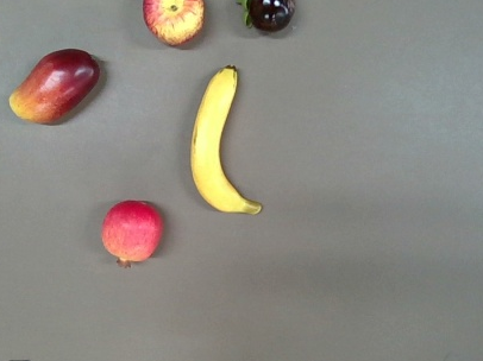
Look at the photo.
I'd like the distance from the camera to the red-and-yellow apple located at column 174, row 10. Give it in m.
~0.530 meters

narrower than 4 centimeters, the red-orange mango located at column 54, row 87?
no

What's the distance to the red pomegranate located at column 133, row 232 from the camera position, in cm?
~57.3 centimeters

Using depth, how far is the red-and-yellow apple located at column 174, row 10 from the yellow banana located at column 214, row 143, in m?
~0.163 meters

